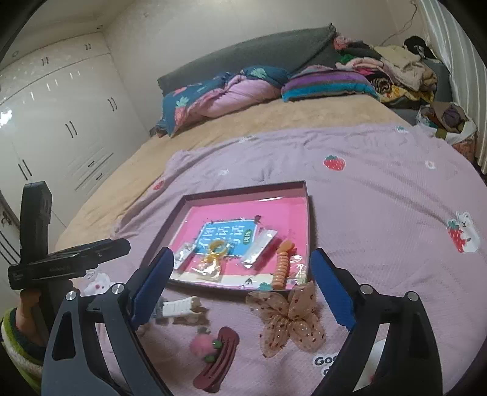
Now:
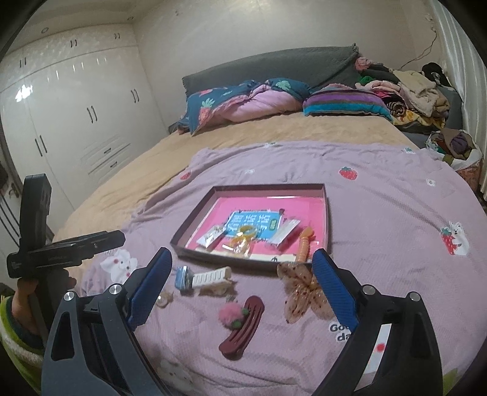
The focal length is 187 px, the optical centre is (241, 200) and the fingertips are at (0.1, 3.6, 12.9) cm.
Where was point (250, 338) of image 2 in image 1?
[225, 372]
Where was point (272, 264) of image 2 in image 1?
[243, 292]
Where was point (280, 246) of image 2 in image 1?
[254, 265]
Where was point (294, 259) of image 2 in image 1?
[271, 280]
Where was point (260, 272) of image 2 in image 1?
[232, 298]
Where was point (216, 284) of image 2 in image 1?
[185, 315]
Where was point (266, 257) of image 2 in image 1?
[238, 280]
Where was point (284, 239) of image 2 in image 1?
[258, 256]
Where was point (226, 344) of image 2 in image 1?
[200, 379]
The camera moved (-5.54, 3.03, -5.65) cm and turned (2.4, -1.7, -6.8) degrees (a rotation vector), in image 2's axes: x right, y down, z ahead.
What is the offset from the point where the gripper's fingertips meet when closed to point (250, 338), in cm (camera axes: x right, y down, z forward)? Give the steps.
Same point in image 1: (225, 372)
Lens distortion: too large to triangulate
Estimated depth: about 21.5 cm
Right of the camera: about 1.2 cm
Down from the camera: about 19.8 cm
Offset = (right, down, depth) - fingertips = (1.2, 19.8, 21.5) - (0.1, 3.6, 12.9) = (1.1, 16.2, 8.6) cm
Between the fingers? no
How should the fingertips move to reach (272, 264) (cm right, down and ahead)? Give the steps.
Same point in image 1: (243, 292)
Lens distortion: too large to triangulate
Estimated depth: about 27.9 cm
Right of the camera: about 4.8 cm
Down from the camera: about 10.0 cm
Offset = (right, down, depth) - fingertips = (4.8, 10.0, 27.9) - (0.1, 3.6, 12.9) = (4.7, 6.4, 15.0) cm
Between the fingers? no
